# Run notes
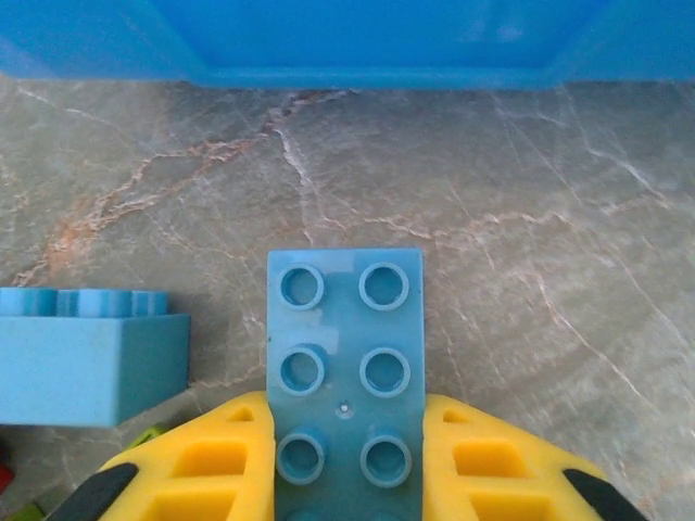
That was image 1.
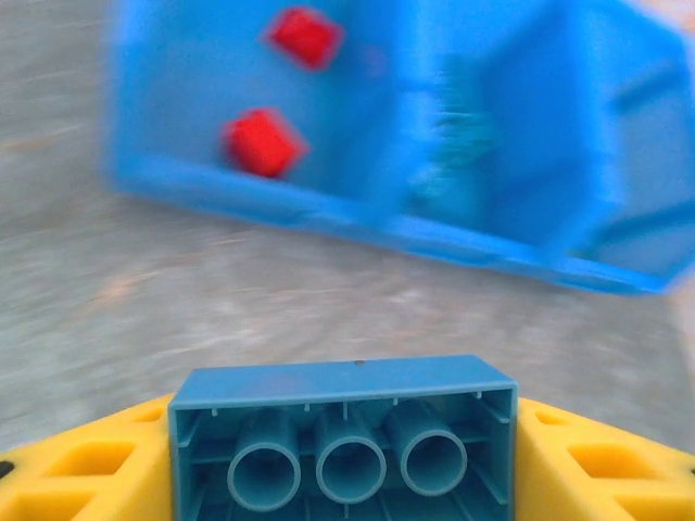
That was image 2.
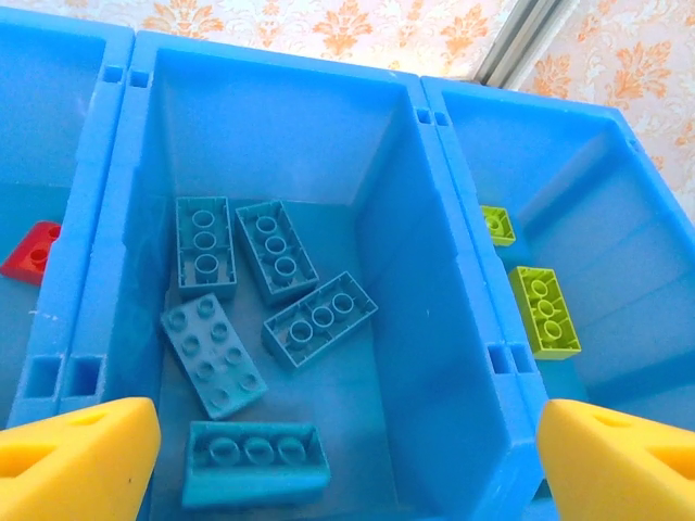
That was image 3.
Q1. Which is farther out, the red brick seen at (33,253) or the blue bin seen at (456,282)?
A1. the red brick

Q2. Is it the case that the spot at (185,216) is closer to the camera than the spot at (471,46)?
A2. yep

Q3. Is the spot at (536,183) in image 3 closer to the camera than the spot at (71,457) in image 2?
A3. nope

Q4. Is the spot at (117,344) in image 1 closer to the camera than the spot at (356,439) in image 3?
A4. yep

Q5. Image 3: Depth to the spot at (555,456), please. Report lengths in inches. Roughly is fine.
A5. roughly 3 inches

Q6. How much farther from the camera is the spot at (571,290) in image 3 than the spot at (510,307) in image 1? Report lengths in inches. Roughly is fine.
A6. 8 inches

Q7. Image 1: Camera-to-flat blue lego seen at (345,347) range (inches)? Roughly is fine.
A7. roughly 3 inches

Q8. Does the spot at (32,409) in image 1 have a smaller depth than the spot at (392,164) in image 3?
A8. yep

